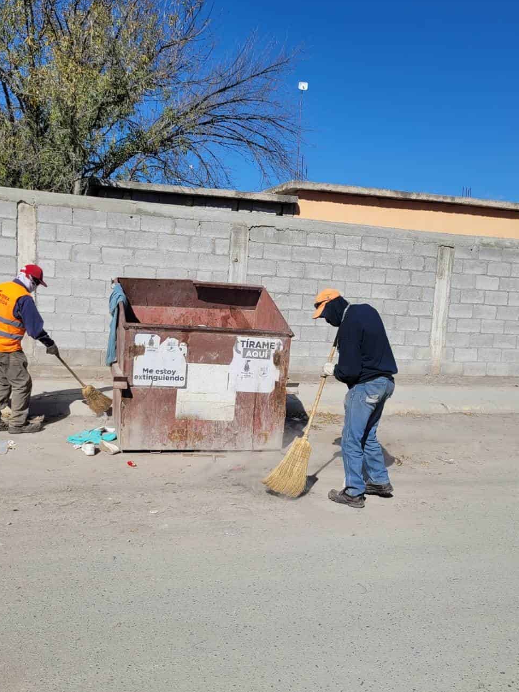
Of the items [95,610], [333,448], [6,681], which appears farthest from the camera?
[333,448]

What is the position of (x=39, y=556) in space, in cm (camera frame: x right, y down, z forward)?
(-129, 123, 387)

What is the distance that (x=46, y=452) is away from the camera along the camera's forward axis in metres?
6.02

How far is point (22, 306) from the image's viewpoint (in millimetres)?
6434

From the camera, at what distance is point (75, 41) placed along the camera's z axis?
11681mm

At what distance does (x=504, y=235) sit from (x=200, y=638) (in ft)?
45.4

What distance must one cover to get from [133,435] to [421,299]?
19.6 feet

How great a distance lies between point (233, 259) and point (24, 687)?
7.38 meters

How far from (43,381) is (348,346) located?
4786 mm

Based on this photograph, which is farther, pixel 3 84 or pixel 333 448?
pixel 3 84

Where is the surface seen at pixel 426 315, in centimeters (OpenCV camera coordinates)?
(262, -48, 1052)

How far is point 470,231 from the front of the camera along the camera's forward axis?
14.8 m

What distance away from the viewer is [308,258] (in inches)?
387

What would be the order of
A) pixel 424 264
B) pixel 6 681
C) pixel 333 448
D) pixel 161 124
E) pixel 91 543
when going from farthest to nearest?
pixel 161 124 → pixel 424 264 → pixel 333 448 → pixel 91 543 → pixel 6 681

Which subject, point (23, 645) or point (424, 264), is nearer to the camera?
point (23, 645)

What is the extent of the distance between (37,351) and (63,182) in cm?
379

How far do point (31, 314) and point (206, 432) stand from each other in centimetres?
206

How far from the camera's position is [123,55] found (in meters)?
11.8

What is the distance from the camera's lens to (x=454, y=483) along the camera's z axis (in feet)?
19.4

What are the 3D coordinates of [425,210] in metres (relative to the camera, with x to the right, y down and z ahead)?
(3.55, -2.90, 14.35)

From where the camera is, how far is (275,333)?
6126mm

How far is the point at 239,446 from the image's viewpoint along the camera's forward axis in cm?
622

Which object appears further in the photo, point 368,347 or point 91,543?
point 368,347
